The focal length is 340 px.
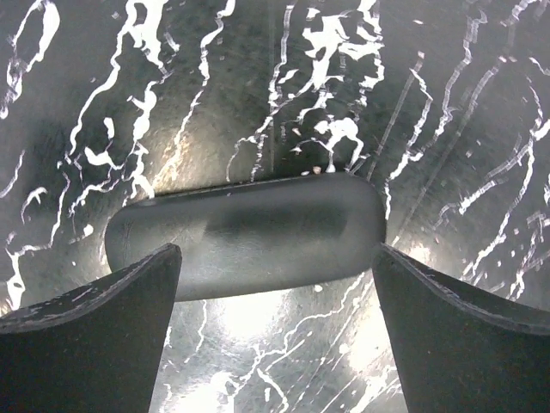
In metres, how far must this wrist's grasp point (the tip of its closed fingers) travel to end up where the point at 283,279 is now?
0.049

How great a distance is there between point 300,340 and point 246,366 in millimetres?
43

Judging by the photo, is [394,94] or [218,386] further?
[218,386]

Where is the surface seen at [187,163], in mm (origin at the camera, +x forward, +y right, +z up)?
(208, -56, 29)

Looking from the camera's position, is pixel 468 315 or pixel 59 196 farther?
pixel 59 196

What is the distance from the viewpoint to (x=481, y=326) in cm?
6.8

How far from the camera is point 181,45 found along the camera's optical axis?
19.4 cm

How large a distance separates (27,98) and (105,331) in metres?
0.187

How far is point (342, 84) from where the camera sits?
198 millimetres

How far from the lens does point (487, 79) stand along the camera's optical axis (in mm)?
196

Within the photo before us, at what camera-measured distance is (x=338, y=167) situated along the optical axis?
0.207 metres

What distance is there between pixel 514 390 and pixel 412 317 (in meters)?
0.042

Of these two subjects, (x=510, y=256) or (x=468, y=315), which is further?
(x=510, y=256)

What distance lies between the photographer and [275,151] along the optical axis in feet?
0.676

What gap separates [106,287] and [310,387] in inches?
7.53

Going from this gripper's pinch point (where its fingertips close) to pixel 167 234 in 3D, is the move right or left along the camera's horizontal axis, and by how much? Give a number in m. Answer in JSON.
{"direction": "left", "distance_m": 0.059}

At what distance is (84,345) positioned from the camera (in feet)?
0.249

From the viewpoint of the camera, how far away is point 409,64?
195 millimetres

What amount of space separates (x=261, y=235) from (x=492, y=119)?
6.10 inches

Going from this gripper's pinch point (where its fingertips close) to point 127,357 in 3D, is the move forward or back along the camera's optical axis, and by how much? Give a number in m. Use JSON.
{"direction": "back", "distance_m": 0.053}

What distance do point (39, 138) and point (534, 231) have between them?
318 mm

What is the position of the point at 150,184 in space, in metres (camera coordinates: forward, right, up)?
(0.211, -0.080, 0.016)

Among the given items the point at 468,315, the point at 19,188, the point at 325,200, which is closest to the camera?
the point at 468,315

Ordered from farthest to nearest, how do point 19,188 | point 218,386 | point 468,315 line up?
point 218,386 → point 19,188 → point 468,315

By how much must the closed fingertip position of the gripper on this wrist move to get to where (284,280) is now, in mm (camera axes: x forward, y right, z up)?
(45, 5, -21)

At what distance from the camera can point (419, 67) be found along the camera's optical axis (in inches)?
7.68

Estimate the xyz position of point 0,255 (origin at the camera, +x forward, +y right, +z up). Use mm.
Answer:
(222, -186, -31)
